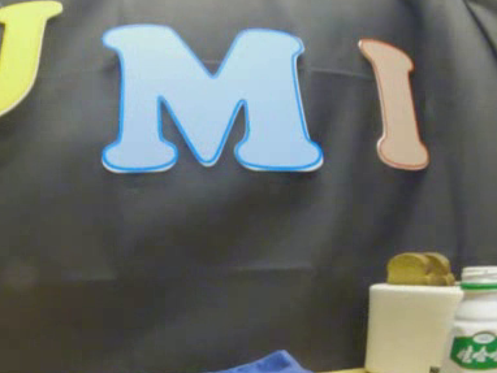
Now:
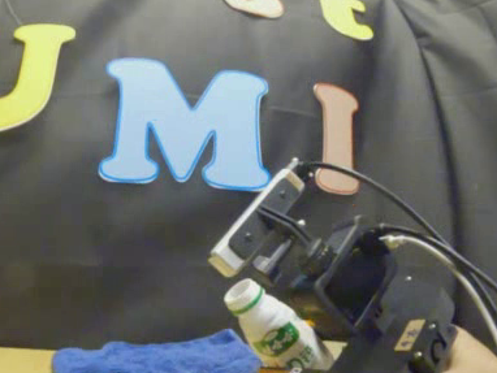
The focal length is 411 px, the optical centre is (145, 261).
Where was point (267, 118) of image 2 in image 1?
[308, 82]
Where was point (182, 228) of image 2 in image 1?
[216, 223]
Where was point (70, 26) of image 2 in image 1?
[57, 1]
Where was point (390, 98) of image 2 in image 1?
[445, 57]
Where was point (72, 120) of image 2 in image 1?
[66, 104]
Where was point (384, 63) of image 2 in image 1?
[430, 19]
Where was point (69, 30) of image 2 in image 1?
[55, 5]
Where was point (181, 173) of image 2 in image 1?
[207, 155]
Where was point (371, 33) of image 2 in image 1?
out of view
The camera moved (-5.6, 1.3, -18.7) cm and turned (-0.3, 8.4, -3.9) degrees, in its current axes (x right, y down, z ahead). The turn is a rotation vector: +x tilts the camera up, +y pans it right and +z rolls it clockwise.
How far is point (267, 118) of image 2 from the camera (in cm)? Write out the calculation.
Same point in image 1: (308, 82)
Lens distortion: too large to triangulate
Estimated depth ≈ 90.0 cm
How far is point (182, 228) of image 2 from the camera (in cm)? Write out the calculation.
Same point in image 1: (216, 223)
Lens distortion: small
Without the rotation = (216, 223) rotated by (0.3, -8.4, 3.9) degrees = (158, 224)
Parallax in x = 158 - 182 = -24 px
Pixels from centre = 158 - 145 = 13 px
Depth = (focal length × move right - pixels from centre × move ahead) / parallax = (411 × (-5.6) - 13 × (-18.7)) / (-24) = (-2301.6 - (-243.1)) / (-24) = -2058.5 / (-24) = 85.8 cm
